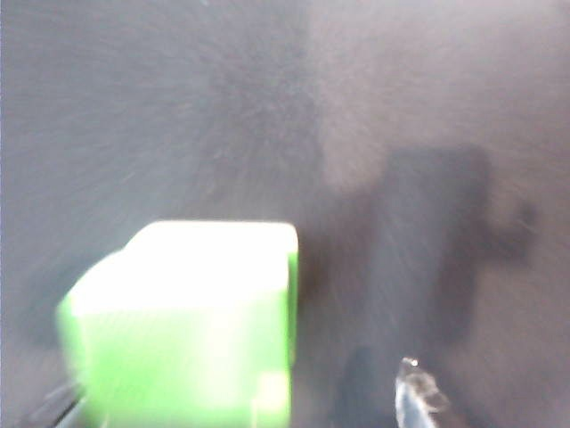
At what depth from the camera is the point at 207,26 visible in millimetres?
106

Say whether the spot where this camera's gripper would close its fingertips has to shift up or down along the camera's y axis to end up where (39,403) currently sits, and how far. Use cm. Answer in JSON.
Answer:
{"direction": "down", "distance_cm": 2.5}

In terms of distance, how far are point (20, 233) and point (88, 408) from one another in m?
0.064

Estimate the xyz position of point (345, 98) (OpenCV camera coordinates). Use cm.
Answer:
(1.4, -3.2, 11.1)

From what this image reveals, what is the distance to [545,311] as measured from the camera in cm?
12.9

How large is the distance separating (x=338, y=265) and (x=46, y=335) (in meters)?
0.095

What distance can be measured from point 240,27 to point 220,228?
5.5cm

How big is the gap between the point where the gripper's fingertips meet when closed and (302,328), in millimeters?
37

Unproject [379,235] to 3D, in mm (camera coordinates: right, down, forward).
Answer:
(26, 6, 122)

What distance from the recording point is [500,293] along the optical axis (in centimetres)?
12.8

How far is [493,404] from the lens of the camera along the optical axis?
5.44 inches

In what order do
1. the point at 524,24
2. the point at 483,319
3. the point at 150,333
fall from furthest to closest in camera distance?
the point at 483,319 → the point at 524,24 → the point at 150,333

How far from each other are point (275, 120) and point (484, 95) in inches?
2.27

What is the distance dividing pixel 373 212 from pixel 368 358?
4.9cm

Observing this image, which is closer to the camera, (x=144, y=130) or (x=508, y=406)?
(x=144, y=130)

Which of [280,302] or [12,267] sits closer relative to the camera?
[280,302]

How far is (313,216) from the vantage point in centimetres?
12.0

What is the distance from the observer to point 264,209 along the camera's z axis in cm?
12.0

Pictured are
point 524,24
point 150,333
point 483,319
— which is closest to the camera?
point 150,333

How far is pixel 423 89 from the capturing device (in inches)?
4.37

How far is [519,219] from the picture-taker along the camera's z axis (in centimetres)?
12.1

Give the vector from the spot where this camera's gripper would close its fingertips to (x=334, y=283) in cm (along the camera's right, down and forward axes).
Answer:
(2.2, -1.6, 3.1)

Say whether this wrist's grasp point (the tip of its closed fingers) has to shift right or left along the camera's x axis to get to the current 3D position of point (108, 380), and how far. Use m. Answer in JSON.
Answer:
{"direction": "left", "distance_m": 0.028}

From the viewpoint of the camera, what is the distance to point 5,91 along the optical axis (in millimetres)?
110

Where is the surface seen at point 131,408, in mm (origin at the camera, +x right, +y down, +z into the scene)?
(-33, 40, 84)

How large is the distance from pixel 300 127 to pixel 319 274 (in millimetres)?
45
